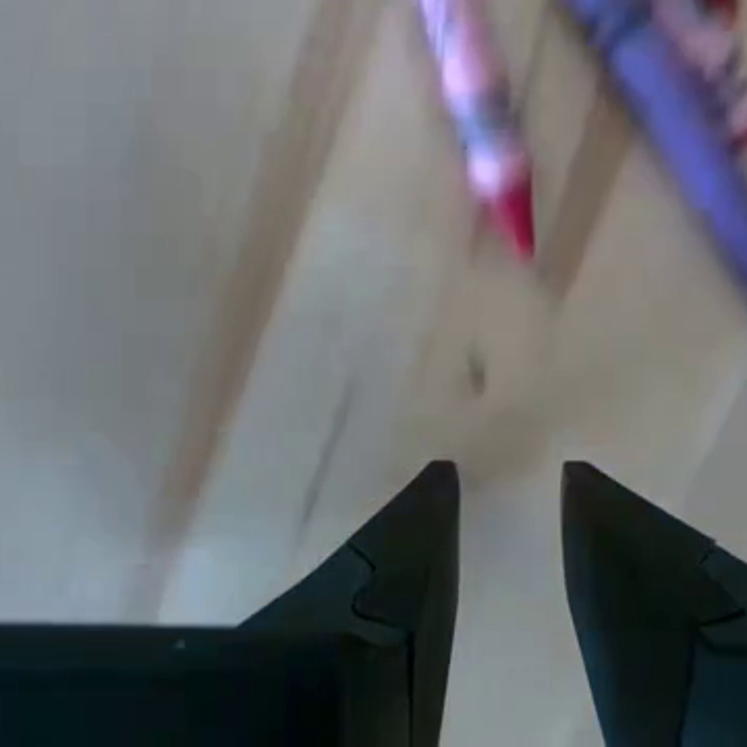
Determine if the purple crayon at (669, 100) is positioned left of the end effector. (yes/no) no
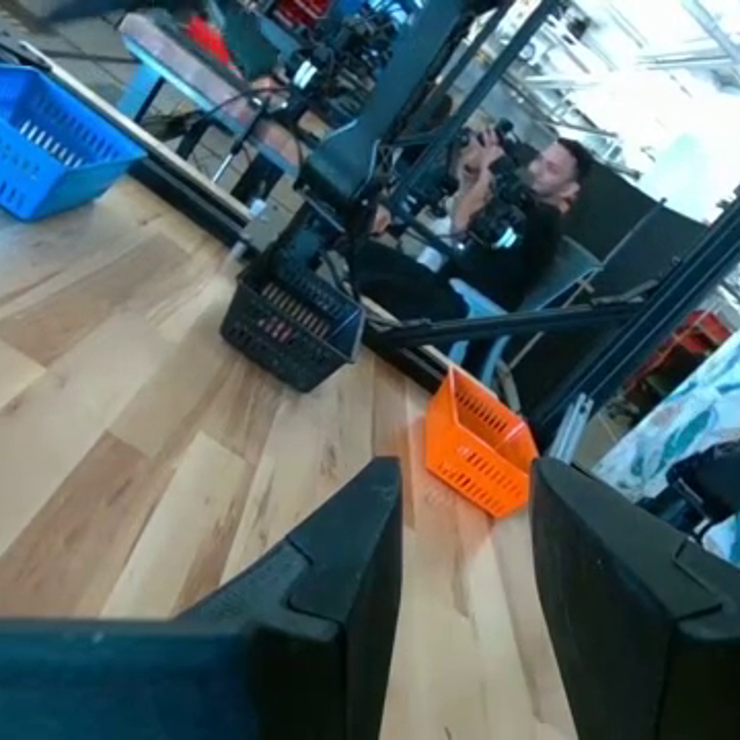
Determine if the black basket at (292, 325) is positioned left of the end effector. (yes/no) yes
